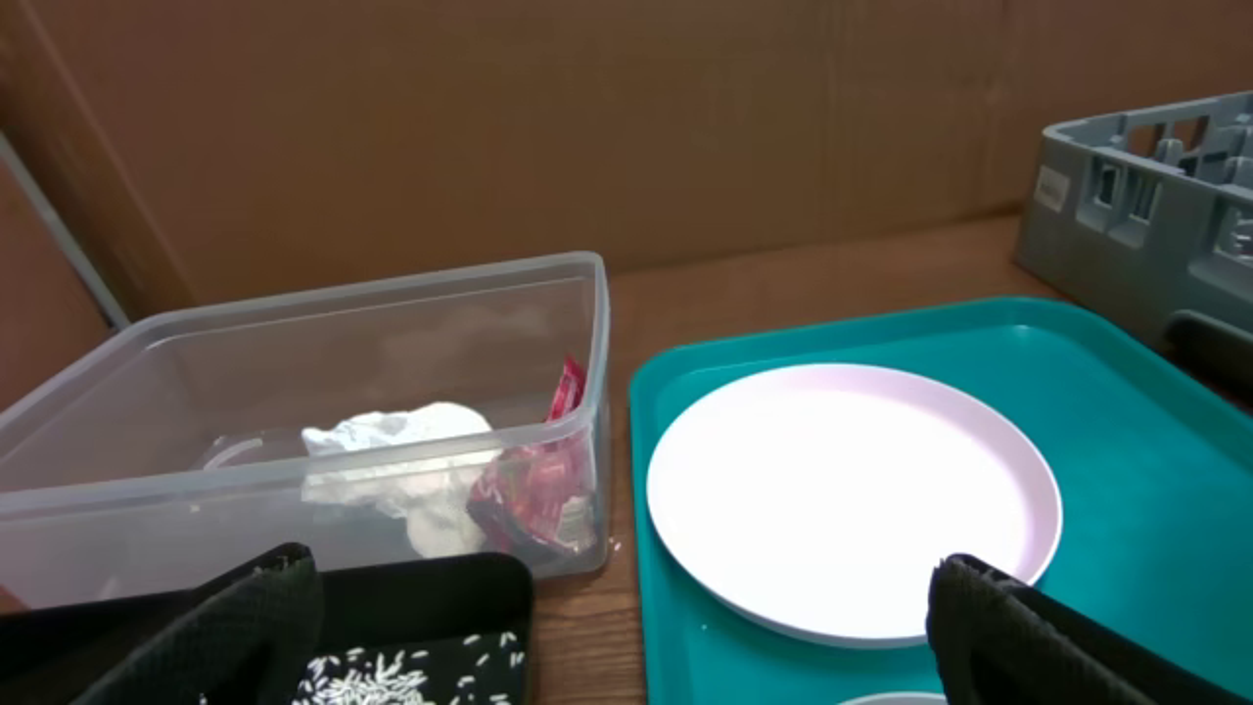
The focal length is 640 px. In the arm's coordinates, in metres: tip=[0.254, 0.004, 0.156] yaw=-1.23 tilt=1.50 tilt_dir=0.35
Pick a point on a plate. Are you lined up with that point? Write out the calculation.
Plate: pixel (842, 498)
Spot straight below the gripper: below the picture
Gap right in the picture ≈ 0.087 m
Gap up in the picture ≈ 0.173 m
Picture right, in the arm's axes = (cos(yaw), sin(yaw)) = (cos(-1.23), sin(-1.23)) = (0.334, -0.942)
Picture up, in the arm's axes = (-sin(yaw), cos(yaw)) = (0.942, 0.334)
Move = gap right * picture right + gap up * picture up = 0.087 * (0.334, -0.942) + 0.173 * (0.942, 0.334) = (0.192, -0.024) m
New position = tip + move = (0.254, 0.004) + (0.192, -0.024) = (0.446, -0.020) m
Length of the move = sqrt(0.192^2 + (-0.024)^2) = 0.193 m
Lined up (within 0.02 m)? 0.193 >= 0.02, so no
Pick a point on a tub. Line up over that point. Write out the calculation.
Tub: pixel (118, 423)
Spot straight below the gripper: below the picture
Gap right in the picture ≈ -0.327 m
Gap up in the picture ≈ 0.243 m
Picture right, in the arm's axes = (cos(yaw), sin(yaw)) = (cos(-1.23), sin(-1.23)) = (0.334, -0.942)
Picture up, in the arm's axes = (-sin(yaw), cos(yaw)) = (0.942, 0.334)
Move = gap right * picture right + gap up * picture up = -0.327 * (0.334, -0.942) + 0.243 * (0.942, 0.334) = (0.120, 0.389) m
New position = tip + move = (0.254, 0.004) + (0.120, 0.389) = (0.374, 0.393) m
Length of the move = sqrt(0.120^2 + 0.389^2) = 0.407 m
Lined up before the move (within 0.02 m)? 0.407 >= 0.02, so no
